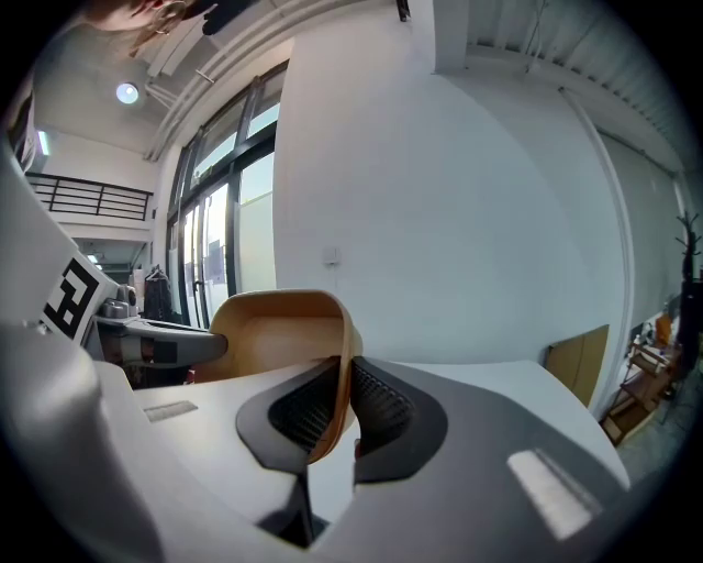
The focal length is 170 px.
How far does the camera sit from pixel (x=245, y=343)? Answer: It's 16.4 centimeters away.
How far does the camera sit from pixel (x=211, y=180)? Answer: It's 159.6 centimeters away.
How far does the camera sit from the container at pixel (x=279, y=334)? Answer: It's 15.6 centimeters away.
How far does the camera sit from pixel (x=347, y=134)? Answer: It's 74.9 centimeters away.
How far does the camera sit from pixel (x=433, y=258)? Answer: It's 66.1 centimeters away.
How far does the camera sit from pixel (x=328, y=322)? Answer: It's 14.4 centimeters away.
